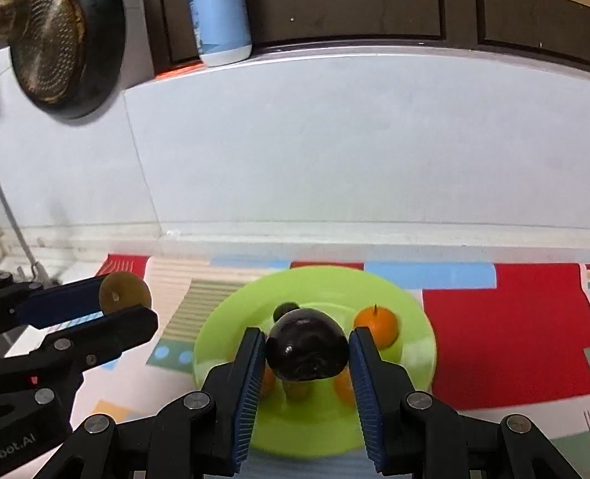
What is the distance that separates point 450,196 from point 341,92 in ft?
0.518

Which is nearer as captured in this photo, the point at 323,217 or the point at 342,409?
the point at 342,409

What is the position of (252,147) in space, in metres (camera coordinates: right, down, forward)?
(-0.045, -0.098, 0.351)

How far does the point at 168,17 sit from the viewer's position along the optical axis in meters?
0.340

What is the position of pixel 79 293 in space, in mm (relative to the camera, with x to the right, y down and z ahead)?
(-105, 26, 140)

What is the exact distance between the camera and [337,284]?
35.6 cm

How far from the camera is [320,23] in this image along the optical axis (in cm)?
32.1

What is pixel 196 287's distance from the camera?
0.398 metres

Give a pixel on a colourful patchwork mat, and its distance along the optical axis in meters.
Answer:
(511,341), 0.268 meters

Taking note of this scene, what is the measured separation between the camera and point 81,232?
47.5 cm

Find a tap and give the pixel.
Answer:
[2,195]

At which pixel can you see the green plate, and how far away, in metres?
[335, 286], 0.355 metres

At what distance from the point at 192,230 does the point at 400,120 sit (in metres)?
0.286

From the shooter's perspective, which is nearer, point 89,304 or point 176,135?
point 89,304

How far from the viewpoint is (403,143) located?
31.5 cm

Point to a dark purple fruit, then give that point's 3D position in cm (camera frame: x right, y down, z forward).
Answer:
(307, 346), at (0.4, 3.6, 10.9)

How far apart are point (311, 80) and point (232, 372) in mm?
286

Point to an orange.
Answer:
[376,322]

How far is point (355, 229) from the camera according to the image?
0.379 m

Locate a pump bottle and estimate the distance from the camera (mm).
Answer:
[216,5], 276 mm

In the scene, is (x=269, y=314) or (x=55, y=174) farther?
(x=55, y=174)

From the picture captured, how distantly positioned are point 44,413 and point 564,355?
0.376 meters

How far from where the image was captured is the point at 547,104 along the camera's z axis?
25.1 cm
